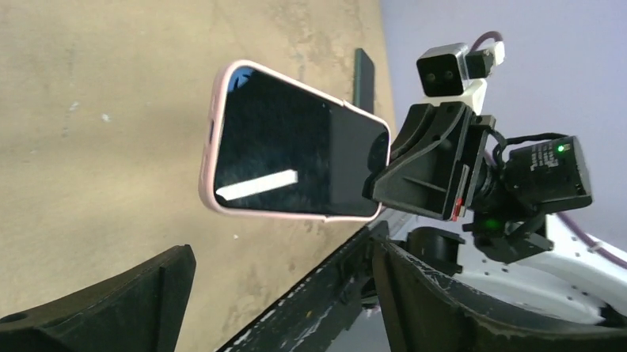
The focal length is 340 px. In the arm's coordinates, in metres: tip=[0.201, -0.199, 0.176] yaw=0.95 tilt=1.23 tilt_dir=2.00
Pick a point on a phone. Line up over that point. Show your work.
Phone: pixel (294, 154)
Spot straight below the gripper: (100, 243)
Error right in the image ≈ 0.028 m
Error up in the image ≈ 0.051 m
Image right, in the arm's axes = (cos(yaw), sin(yaw)) = (cos(0.95), sin(0.95)) = (0.582, 0.813)
Image up, in the arm's axes = (-sin(yaw), cos(yaw)) = (-0.813, 0.582)
Move = error right · image right + error up · image up = 0.028 · (0.582, 0.813) + 0.051 · (-0.813, 0.582) = (-0.025, 0.052) m
Goal = tip + move = (0.201, -0.199) + (-0.025, 0.052) = (0.176, -0.147) m
Distance to move = √((-0.025)² + 0.052²) = 0.058 m
Already lined up (within 0.02 m)? 0.058 ≥ 0.02, so no
